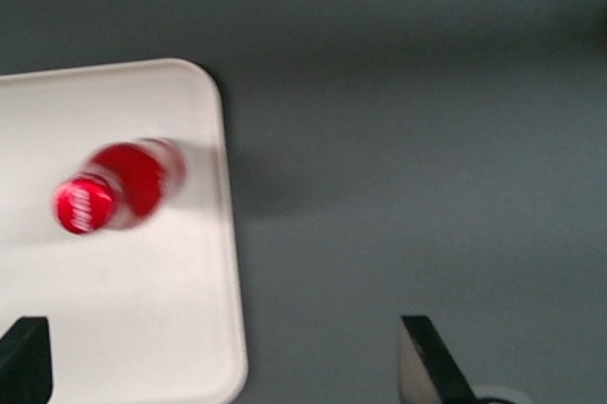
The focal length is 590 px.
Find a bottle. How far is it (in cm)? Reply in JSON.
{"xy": [127, 178], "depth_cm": 30.6}
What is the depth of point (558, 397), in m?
0.460
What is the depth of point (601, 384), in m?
0.461
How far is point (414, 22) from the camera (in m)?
0.457
